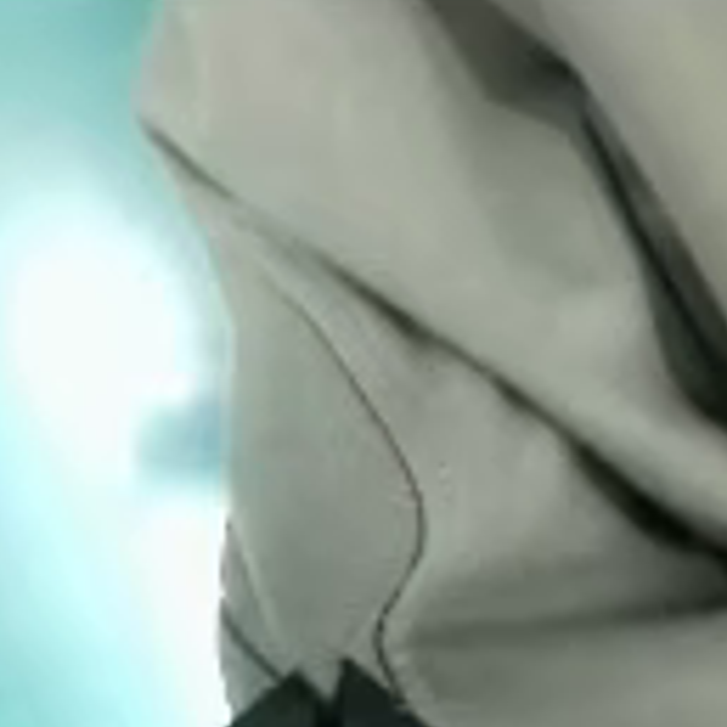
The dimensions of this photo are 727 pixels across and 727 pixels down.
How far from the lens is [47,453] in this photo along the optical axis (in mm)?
263

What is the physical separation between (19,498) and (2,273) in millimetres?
44

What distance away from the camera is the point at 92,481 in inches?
10.41

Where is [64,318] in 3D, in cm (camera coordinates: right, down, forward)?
(-5.7, -0.9, 26.0)

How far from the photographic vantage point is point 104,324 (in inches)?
10.27

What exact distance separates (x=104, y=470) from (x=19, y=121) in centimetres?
6.8

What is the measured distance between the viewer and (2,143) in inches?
10.01

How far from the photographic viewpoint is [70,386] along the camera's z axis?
0.859ft

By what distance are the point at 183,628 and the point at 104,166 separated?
0.300ft

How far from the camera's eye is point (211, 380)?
0.262 meters

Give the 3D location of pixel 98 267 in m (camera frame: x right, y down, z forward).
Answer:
(-0.050, -0.018, 0.259)

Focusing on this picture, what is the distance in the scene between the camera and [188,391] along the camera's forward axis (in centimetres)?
26.3

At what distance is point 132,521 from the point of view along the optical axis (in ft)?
0.871

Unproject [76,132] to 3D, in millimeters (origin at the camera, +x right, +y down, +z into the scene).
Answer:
(-53, -43, 255)

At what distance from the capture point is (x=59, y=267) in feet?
0.850
